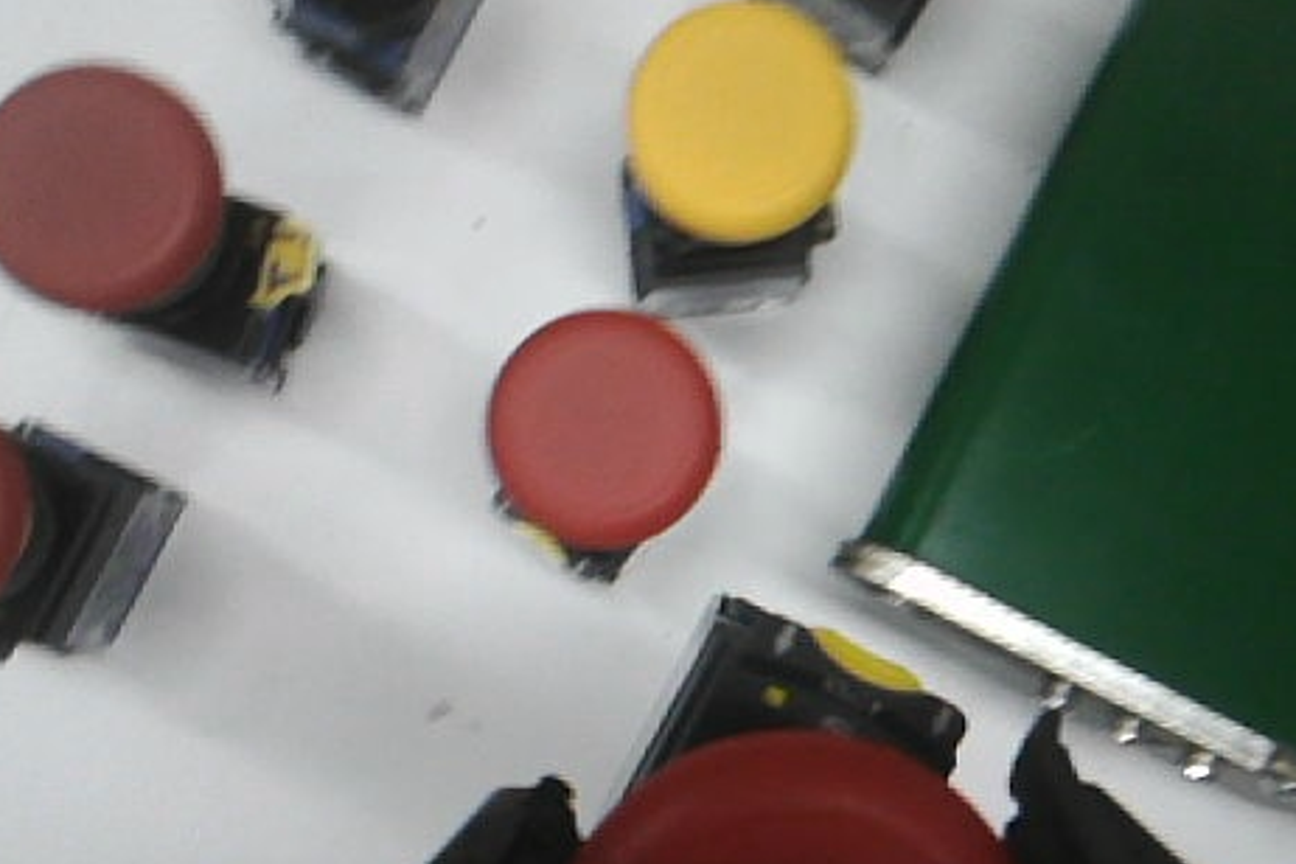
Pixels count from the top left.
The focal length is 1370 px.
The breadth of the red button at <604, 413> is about 3.7cm.
